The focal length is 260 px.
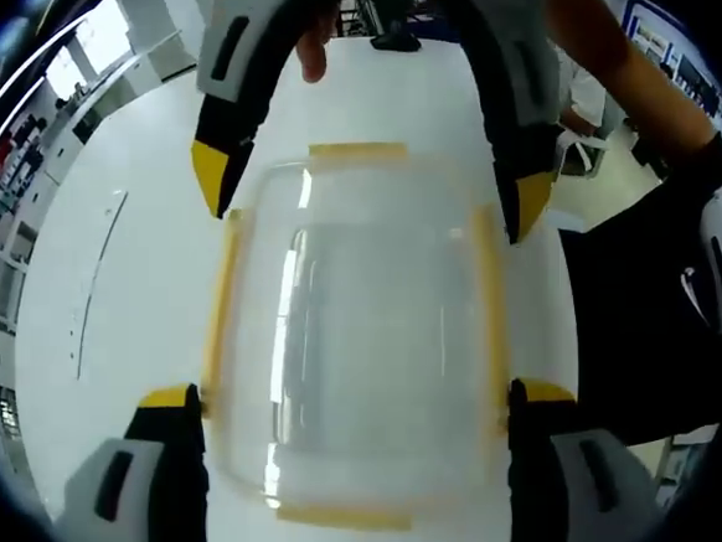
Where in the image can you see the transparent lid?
(360, 316)

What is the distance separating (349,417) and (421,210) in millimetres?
180

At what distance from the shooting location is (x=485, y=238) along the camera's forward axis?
0.696ft

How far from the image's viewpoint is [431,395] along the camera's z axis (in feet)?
0.554

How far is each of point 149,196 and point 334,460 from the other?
14.91 inches

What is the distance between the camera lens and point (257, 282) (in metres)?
0.207

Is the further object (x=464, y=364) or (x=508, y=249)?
(x=508, y=249)

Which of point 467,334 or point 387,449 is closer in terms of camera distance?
point 387,449

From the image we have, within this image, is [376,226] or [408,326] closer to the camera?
[408,326]

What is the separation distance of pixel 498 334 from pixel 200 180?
222mm

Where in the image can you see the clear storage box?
[354, 341]

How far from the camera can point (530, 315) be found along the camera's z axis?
184 mm

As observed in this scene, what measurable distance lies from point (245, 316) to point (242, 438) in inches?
4.01

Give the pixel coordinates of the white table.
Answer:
(99, 304)

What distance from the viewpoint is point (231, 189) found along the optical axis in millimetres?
114

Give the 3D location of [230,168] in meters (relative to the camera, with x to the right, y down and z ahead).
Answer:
(-0.059, -0.046, 0.100)

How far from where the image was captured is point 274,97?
316 millimetres

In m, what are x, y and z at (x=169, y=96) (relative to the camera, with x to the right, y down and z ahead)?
(-0.467, -0.427, 0.399)

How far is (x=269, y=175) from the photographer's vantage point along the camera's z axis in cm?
25.1

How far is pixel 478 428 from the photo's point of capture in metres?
0.155
